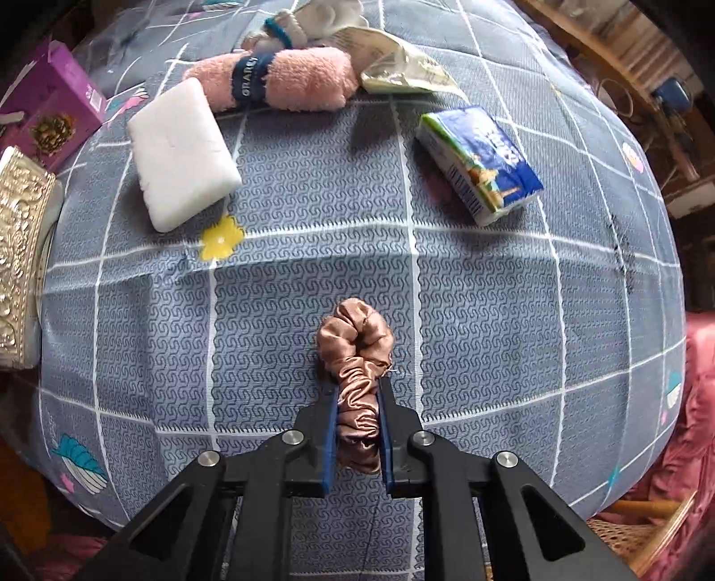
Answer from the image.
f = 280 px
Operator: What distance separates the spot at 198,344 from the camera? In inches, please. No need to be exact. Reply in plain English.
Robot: Along the camera's viewing axis, the spot at 198,344 is 5 in out.
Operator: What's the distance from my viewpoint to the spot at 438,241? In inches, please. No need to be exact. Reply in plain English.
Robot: The distance from the camera to the spot at 438,241 is 6 in.
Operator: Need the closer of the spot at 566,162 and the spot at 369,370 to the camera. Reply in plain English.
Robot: Between the spot at 566,162 and the spot at 369,370, the one more in the foreground is the spot at 369,370.
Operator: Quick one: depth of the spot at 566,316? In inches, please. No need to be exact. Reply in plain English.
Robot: Seen from the camera, the spot at 566,316 lies at a depth of 6 in.
